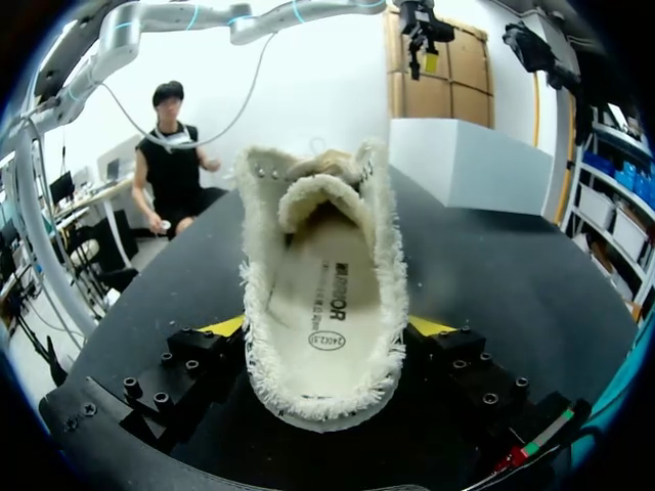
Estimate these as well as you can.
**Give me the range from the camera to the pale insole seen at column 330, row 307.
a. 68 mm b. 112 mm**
b

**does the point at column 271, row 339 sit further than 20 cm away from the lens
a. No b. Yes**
a

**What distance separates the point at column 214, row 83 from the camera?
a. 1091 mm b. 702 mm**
a

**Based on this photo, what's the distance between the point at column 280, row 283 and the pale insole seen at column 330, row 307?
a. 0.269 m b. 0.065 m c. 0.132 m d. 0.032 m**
d

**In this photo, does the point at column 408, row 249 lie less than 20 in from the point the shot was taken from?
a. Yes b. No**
a

